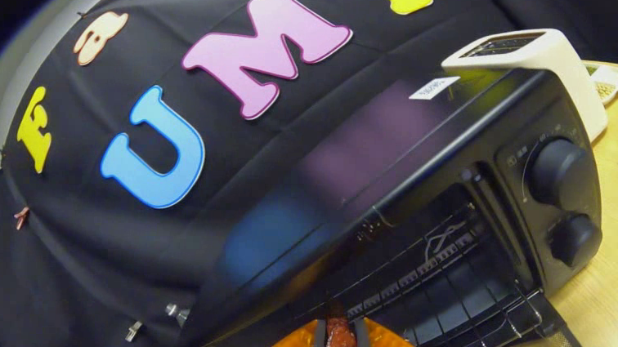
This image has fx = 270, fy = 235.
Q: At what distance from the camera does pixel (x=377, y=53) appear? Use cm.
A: 58.1
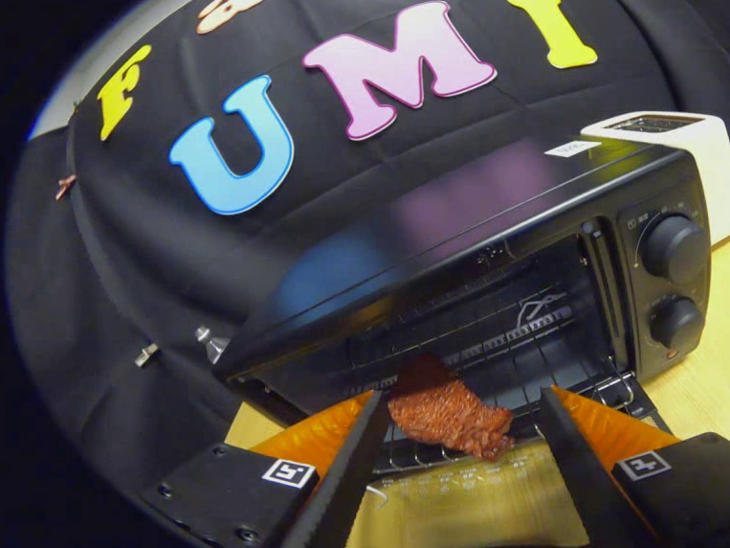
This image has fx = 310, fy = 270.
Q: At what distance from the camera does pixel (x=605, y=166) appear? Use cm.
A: 10.7
